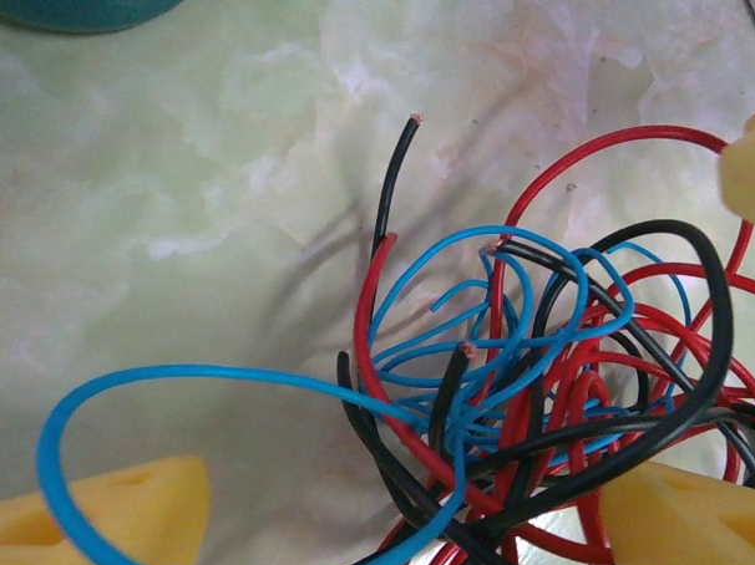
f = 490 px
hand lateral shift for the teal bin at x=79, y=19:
left: 8.3cm
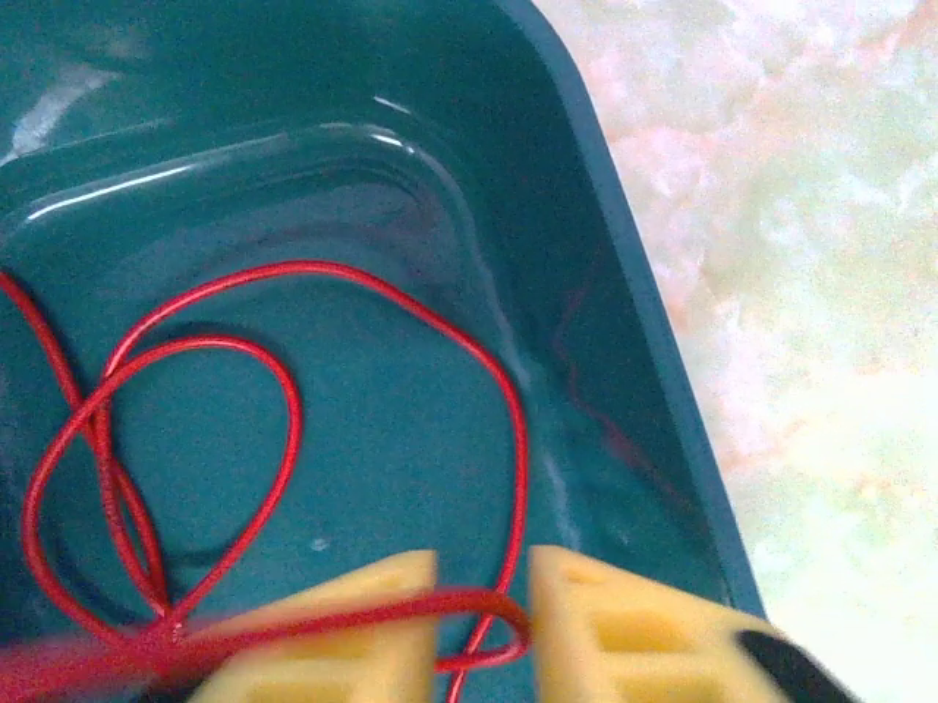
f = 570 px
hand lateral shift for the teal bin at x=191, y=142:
left: 7.3cm
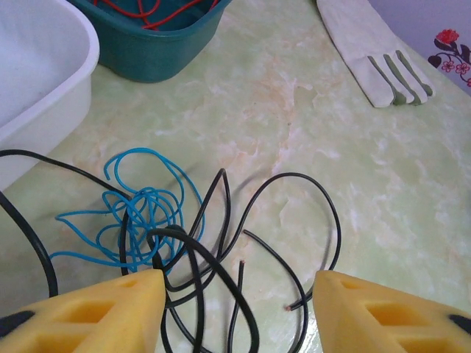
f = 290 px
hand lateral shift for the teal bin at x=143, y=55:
left: 7.8cm
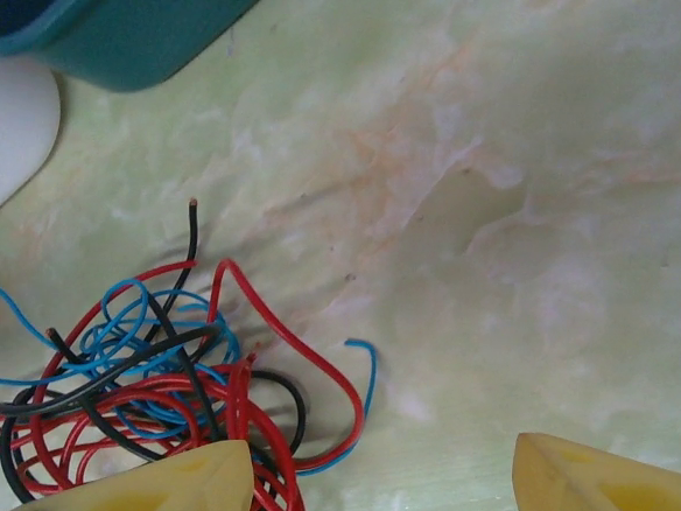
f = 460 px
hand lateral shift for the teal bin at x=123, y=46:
left: 10.6cm
